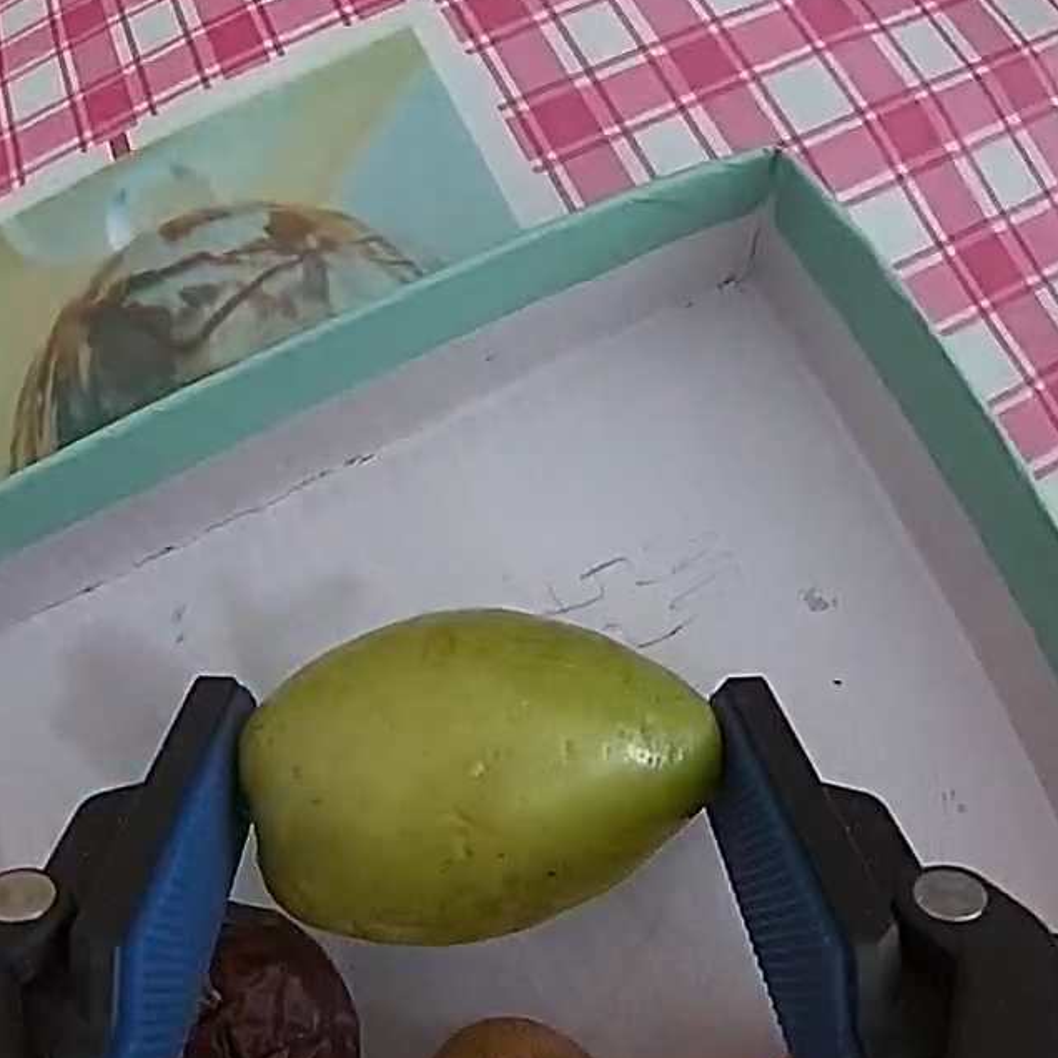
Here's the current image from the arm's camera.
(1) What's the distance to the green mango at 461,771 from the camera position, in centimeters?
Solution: Estimated at 9.4 centimeters.
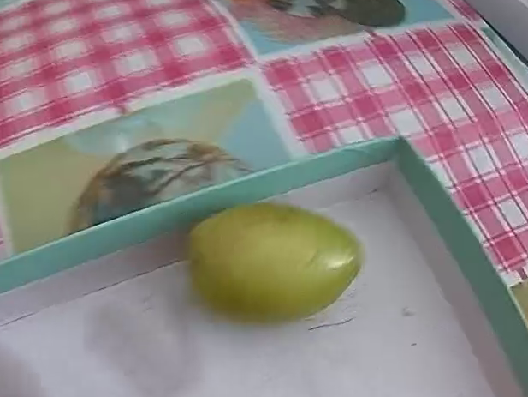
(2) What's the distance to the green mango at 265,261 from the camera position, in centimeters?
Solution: Estimated at 14.5 centimeters.
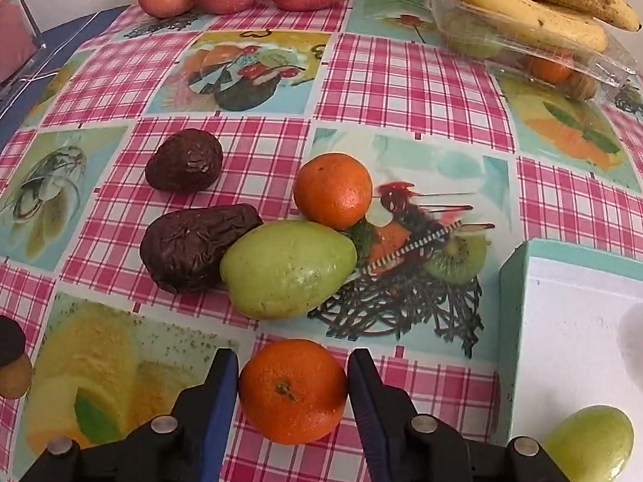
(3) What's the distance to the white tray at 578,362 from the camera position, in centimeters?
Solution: Estimated at 11.7 centimeters.
